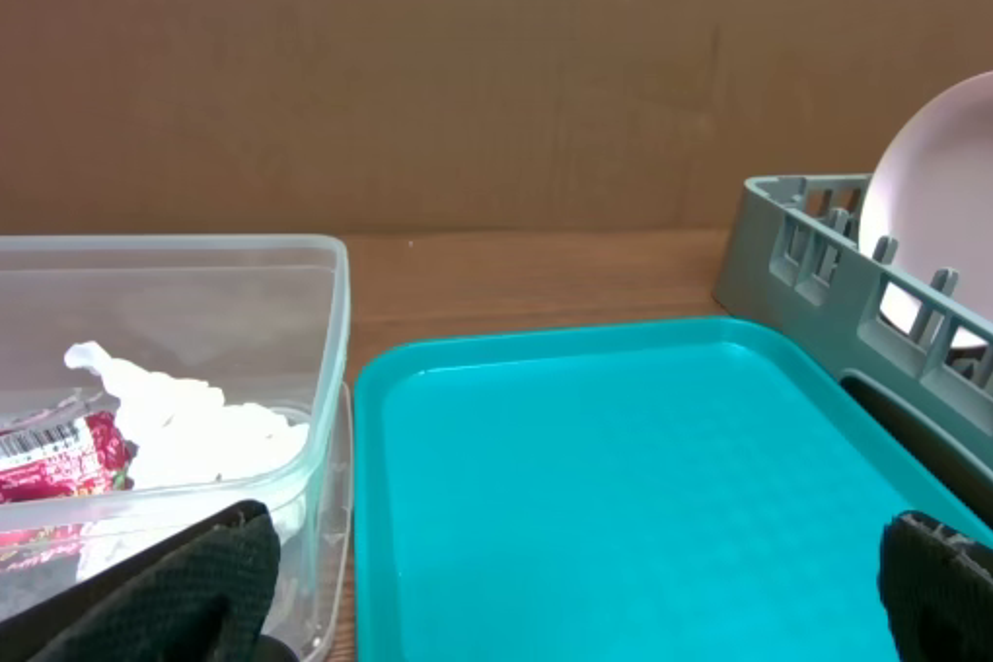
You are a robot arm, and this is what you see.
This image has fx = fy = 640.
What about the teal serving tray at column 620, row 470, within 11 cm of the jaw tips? No.
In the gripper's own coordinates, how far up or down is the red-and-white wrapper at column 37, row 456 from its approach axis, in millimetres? The gripper should go 98 mm down.
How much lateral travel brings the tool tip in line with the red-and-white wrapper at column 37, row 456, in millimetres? Close to 229 mm left.
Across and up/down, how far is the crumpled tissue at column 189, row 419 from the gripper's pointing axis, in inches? To line the gripper up with the crumpled tissue at column 189, row 419 in its own frame, it should move 7.1 in left and 3.9 in down.
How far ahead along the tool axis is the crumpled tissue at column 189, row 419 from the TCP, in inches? 6.6 in from the fingertips.
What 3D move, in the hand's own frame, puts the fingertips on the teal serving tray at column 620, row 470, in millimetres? It's 21 mm right, 156 mm down and 202 mm forward in the gripper's frame.
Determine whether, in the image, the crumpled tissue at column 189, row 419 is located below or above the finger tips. In the image, the crumpled tissue at column 189, row 419 is above the finger tips.
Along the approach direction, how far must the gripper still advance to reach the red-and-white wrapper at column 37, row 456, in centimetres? The red-and-white wrapper at column 37, row 456 is 13.9 cm ahead.
